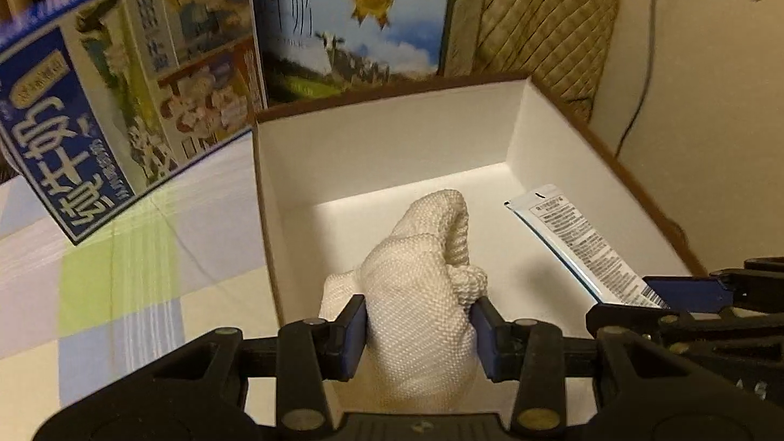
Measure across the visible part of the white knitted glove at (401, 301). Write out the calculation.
True span ≈ 5.5 cm
Endpoints: (322, 301), (474, 301)
Span in the image = 474 − 322 = 152 px
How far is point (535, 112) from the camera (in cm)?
35.6
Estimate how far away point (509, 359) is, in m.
0.099
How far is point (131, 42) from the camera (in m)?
0.259
